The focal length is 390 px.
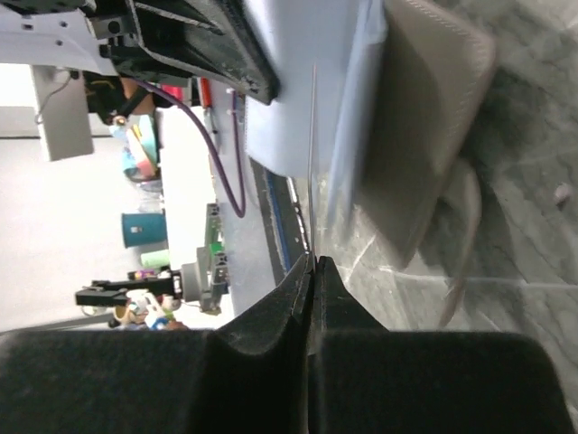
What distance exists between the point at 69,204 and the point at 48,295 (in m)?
0.637

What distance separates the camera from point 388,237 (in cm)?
18.1

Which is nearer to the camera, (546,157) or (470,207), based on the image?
(546,157)

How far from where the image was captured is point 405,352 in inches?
1.23

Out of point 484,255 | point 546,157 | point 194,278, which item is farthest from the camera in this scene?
point 194,278

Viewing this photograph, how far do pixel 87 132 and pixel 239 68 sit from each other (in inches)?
41.86

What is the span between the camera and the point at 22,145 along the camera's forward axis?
9.911 feet

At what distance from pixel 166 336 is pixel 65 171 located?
11.187 ft

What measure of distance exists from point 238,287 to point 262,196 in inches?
11.63

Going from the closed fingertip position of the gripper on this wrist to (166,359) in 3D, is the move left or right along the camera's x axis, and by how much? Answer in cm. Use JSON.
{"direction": "left", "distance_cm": 2.1}

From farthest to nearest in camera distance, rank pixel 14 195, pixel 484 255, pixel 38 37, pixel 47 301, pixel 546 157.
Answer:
pixel 14 195 → pixel 47 301 → pixel 38 37 → pixel 484 255 → pixel 546 157

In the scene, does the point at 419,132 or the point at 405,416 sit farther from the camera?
the point at 419,132

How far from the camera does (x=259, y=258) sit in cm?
51.5

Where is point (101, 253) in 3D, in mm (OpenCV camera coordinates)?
(-1293, 254, 2872)

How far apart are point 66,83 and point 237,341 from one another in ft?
3.642

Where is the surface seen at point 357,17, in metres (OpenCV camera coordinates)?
(0.026, -0.075, 0.146)

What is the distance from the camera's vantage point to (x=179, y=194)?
2998mm

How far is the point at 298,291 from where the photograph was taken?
0.104 m

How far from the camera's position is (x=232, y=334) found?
0.242 feet

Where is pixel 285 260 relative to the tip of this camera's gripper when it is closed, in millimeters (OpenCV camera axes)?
(-13, 26, 251)

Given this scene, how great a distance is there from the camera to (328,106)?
167mm

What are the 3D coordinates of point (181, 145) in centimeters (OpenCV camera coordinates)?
(-82.8, -55.9, 314.8)

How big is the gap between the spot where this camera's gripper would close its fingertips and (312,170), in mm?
58

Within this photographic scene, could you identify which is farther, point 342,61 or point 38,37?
point 38,37

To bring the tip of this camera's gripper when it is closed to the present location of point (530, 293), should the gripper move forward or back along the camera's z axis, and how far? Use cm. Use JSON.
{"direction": "back", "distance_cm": 2.7}

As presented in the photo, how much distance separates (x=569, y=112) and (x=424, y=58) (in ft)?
0.180

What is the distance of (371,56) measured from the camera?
140 millimetres
